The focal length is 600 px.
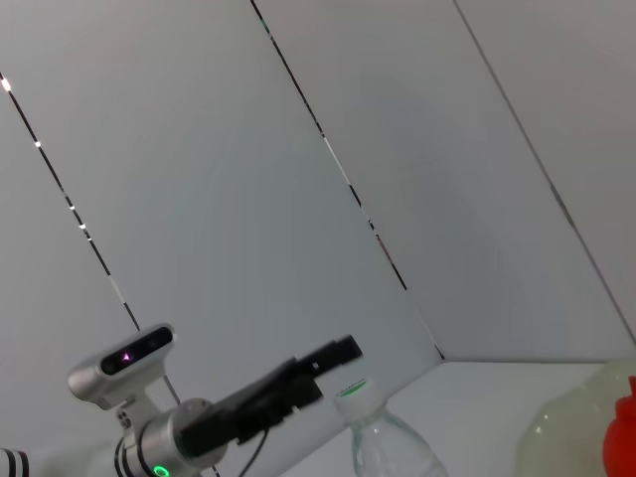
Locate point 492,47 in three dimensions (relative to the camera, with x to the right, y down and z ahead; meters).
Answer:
(0.171, -0.197, 0.620)

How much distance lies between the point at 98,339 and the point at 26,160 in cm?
27.4

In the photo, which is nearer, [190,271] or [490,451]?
[490,451]

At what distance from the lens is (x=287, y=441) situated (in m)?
0.926

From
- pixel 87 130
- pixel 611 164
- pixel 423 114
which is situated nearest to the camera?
pixel 611 164

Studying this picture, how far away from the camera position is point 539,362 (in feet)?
2.617

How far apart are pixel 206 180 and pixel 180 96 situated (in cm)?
13.5

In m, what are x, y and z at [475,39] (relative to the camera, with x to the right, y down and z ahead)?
(0.158, -0.211, 0.636)

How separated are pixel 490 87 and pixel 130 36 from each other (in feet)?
1.862

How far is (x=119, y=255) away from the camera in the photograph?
886 mm

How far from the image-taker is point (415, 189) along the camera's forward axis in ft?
2.788

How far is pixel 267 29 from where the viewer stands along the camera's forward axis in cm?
99.0

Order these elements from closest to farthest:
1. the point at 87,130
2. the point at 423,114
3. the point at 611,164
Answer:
1. the point at 611,164
2. the point at 423,114
3. the point at 87,130

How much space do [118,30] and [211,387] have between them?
55.7cm

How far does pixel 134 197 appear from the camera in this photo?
35.45 inches

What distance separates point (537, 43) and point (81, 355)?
0.701 m

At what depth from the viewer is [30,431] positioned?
81.9 cm

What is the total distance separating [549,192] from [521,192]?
0.127 feet

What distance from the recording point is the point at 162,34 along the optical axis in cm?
94.0

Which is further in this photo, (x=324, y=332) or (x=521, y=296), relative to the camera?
(x=324, y=332)

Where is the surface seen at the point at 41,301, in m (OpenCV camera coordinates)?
(-0.394, 0.086, 0.846)

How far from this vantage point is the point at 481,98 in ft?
2.190

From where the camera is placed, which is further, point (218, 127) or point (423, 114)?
point (218, 127)
